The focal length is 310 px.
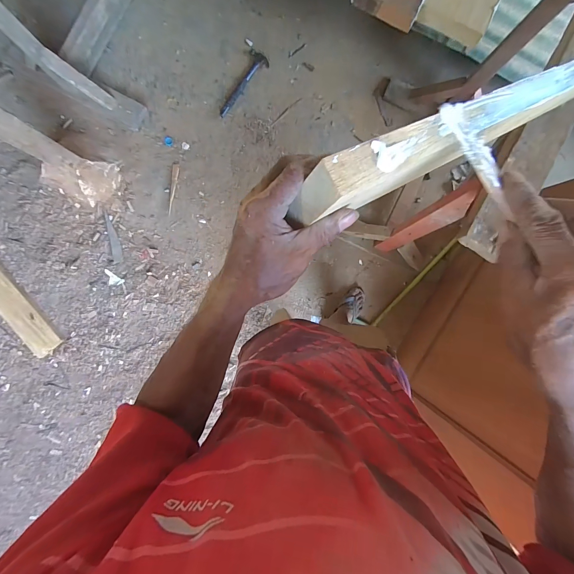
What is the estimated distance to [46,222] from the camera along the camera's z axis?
129.5cm

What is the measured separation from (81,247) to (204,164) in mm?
618

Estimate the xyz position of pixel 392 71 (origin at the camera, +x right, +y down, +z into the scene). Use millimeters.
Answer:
(494, -1003, 1392)

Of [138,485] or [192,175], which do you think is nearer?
[138,485]

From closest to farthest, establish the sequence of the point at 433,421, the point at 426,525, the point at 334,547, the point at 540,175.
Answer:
the point at 334,547, the point at 426,525, the point at 540,175, the point at 433,421

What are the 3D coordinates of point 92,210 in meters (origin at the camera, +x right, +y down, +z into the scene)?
(-0.804, -0.322, 1.308)

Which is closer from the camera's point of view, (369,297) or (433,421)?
(433,421)

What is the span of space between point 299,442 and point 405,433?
13.2 cm

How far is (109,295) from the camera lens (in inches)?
51.06

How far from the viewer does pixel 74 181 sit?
4.064 feet

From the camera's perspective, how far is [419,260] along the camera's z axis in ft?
4.491

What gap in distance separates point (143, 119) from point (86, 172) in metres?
0.350

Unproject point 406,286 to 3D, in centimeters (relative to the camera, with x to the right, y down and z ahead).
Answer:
(54.1, -0.8, 137.6)

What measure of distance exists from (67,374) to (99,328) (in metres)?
0.232

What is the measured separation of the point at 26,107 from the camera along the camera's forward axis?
4.561 feet

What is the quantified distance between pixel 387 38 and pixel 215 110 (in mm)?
829

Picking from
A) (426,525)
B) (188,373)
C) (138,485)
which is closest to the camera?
(426,525)

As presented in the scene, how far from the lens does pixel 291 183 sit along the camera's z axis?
240 mm

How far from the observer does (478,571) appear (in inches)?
7.54

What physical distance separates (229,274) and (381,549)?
0.695 ft

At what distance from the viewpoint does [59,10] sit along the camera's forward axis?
1422 millimetres

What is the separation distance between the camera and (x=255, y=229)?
24.9 centimetres
